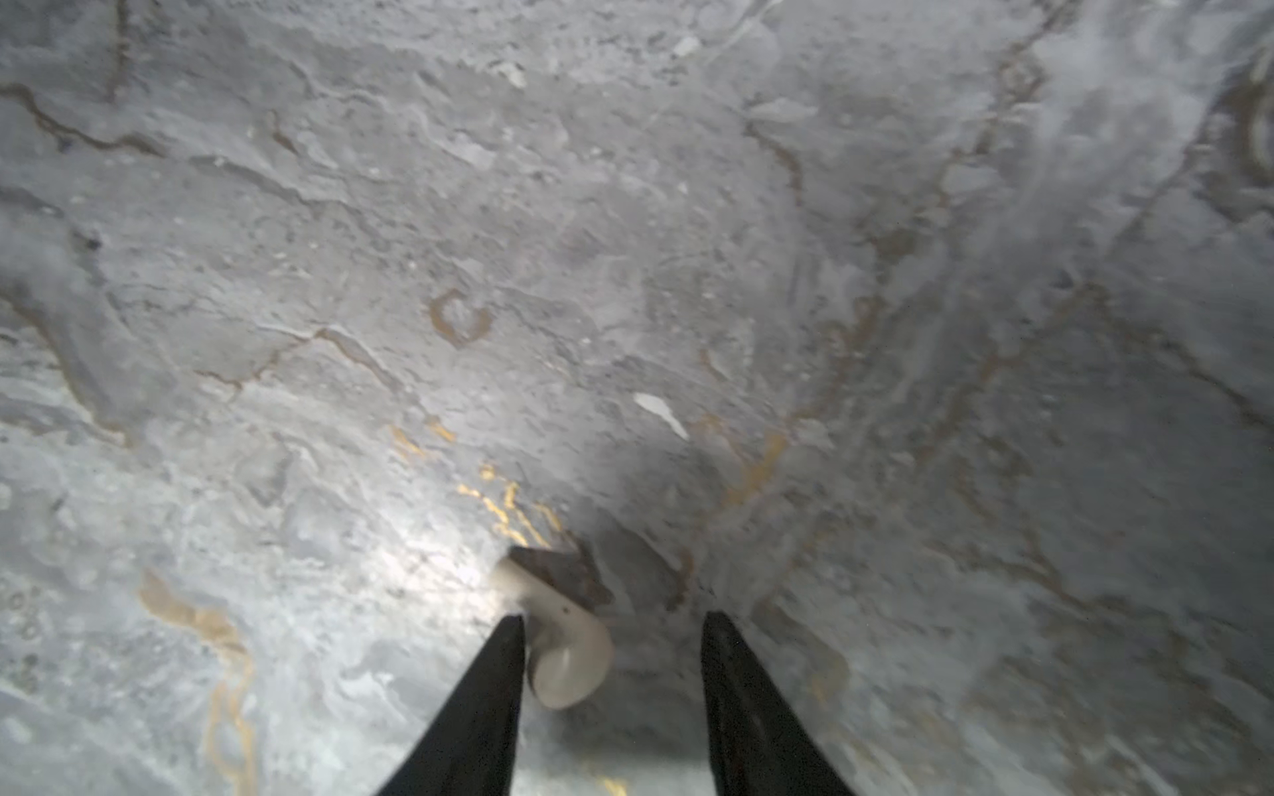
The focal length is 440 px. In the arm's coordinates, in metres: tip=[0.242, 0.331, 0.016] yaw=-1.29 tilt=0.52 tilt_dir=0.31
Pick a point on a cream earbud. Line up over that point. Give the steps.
Cream earbud: pixel (566, 655)
Where the gripper would land: (620, 629)
Offset right in the image ≈ -0.013 m
Offset up in the image ≈ -0.005 m
Image right, in the arm's axes = (cos(yaw), sin(yaw)) = (cos(-1.29), sin(-1.29)) = (0.277, -0.961)
Image up, in the arm's axes = (-sin(yaw), cos(yaw)) = (0.961, 0.277)
Move = offset right × image right + offset up × image up = -0.013 × (0.277, -0.961) + (-0.005) × (0.961, 0.277) = (-0.008, 0.011) m
New position = tip + move = (0.242, 0.331) + (-0.008, 0.011) = (0.234, 0.342) m
Length of the move = √((-0.008)² + 0.011²) = 0.014 m
Lined up before moving (within 0.02 m)? 0.014 < 0.02, so yes
